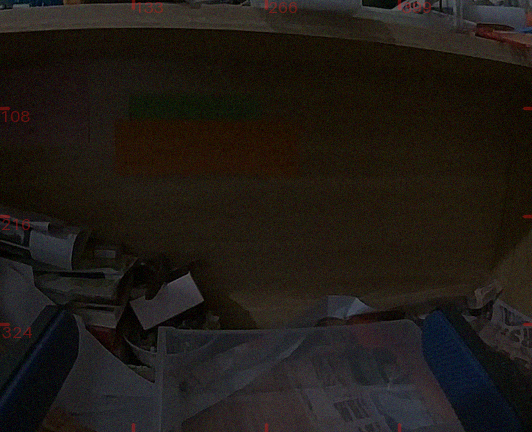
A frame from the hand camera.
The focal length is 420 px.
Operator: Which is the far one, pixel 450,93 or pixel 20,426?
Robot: Pixel 450,93 is further away.
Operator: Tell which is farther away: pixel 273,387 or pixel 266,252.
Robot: pixel 266,252
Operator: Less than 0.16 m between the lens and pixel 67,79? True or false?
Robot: False
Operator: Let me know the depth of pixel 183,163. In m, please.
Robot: About 0.449 m from the camera.
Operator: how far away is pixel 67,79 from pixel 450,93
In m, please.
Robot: Approximately 0.460 m.
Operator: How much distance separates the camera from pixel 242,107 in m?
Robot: It's roughly 0.443 m from the lens.
